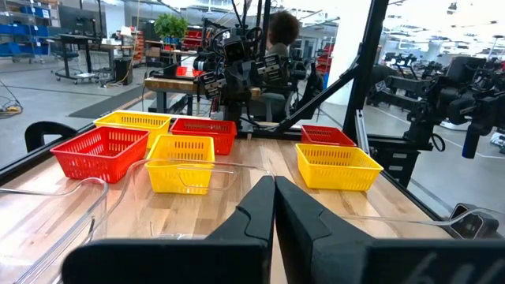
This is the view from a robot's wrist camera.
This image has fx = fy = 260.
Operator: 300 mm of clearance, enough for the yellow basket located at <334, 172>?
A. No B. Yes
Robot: B.
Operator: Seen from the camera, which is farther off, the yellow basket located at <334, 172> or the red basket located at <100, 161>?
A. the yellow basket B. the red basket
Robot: A.
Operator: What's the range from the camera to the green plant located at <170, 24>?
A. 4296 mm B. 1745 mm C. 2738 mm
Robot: B.
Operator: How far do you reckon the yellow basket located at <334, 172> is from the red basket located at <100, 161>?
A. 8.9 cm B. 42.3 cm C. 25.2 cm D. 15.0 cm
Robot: B.
